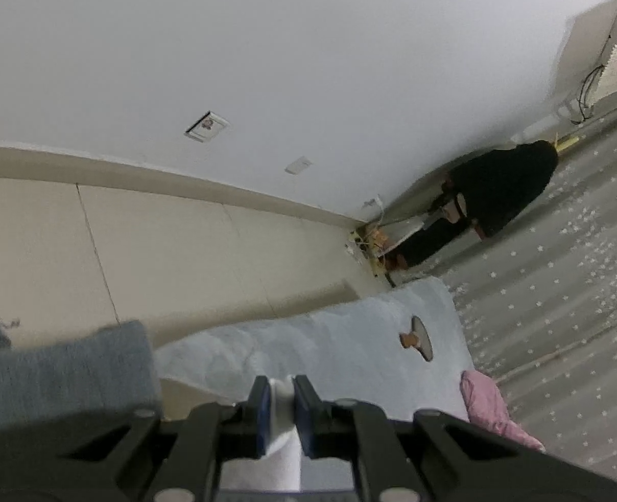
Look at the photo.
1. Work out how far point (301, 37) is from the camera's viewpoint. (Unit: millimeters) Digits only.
800
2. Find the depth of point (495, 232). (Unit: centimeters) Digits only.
213.3
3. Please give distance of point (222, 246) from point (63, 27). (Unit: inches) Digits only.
33.3
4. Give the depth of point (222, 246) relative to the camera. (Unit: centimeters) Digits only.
120.6
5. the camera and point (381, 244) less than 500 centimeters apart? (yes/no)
Yes.
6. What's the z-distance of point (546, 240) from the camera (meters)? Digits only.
2.111
